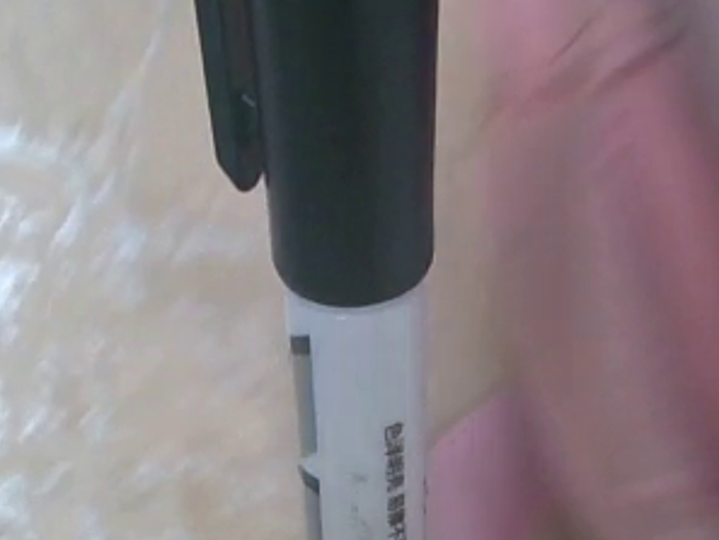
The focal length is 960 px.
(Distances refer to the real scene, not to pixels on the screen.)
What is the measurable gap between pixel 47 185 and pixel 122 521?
62mm

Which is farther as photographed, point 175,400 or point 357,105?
point 175,400

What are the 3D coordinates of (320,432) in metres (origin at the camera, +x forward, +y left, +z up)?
(0.067, 0.003, -0.011)

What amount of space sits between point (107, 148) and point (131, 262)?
20 millimetres

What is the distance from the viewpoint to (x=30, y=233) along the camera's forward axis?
0.167m

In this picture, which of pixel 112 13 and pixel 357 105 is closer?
pixel 357 105

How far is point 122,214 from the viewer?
169 millimetres

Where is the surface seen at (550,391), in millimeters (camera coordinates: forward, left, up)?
(185, -37, -24)

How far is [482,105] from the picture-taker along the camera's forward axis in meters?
0.179

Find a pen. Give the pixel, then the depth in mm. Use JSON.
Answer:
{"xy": [330, 83], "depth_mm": 54}

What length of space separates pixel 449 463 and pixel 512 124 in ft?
0.215

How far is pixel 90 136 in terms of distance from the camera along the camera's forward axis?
0.167 meters

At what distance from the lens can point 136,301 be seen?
17.0 centimetres

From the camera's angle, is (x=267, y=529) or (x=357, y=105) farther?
(x=267, y=529)

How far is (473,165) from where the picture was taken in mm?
180

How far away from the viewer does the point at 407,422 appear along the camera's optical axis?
0.067 m

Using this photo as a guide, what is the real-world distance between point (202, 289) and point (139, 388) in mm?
21

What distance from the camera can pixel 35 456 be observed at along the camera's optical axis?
16.9cm
